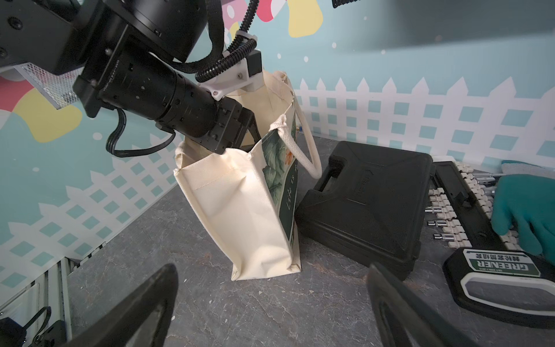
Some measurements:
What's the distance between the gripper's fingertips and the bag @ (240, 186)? Distance is 16.9 cm.
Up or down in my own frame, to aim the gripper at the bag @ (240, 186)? It's down in the gripper's frame.
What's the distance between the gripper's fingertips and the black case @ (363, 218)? Distance is 27.0 cm.
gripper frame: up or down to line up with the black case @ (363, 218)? Shift down.
